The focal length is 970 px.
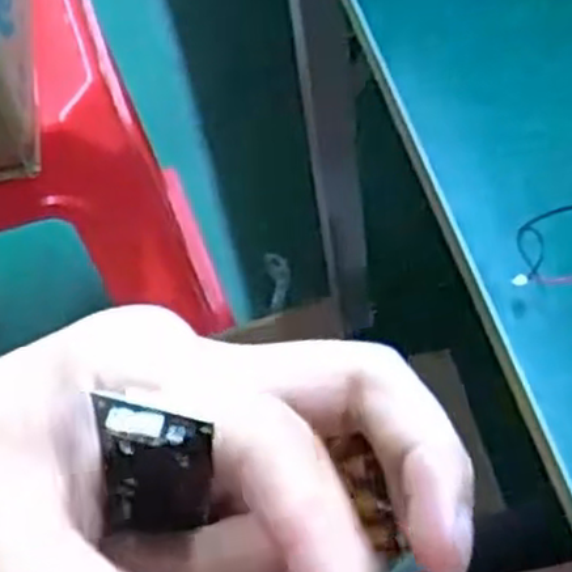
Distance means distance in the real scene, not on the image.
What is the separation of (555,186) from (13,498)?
0.295m

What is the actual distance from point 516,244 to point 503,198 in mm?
28

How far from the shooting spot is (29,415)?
20.4 cm

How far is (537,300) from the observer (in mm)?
386

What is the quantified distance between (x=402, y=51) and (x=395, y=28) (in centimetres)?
1.7

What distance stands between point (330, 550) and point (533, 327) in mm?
229

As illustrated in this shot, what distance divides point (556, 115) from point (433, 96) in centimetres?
5.9

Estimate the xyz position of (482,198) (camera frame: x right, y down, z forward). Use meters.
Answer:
(0.086, -0.038, 0.423)

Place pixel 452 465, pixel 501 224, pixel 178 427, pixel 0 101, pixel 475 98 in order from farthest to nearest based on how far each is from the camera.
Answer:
pixel 0 101, pixel 475 98, pixel 501 224, pixel 452 465, pixel 178 427

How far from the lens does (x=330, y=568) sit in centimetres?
17.4

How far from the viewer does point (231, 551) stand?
223mm

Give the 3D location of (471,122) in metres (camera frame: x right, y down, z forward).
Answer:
(0.087, -0.076, 0.452)

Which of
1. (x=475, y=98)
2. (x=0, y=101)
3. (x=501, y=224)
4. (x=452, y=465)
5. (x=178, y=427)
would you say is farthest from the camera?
(x=0, y=101)

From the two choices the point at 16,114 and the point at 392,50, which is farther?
the point at 16,114

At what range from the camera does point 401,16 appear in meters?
0.492

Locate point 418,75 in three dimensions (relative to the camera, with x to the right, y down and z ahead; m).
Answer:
(0.064, -0.102, 0.471)

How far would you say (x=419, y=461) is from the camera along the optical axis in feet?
0.668

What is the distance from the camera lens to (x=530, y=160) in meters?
0.432

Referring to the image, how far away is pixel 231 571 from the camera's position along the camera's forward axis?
225 mm

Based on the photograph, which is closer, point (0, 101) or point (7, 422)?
point (7, 422)

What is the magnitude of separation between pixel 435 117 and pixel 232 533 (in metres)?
0.282

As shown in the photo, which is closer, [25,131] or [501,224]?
[501,224]

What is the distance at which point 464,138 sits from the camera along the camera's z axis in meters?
0.447
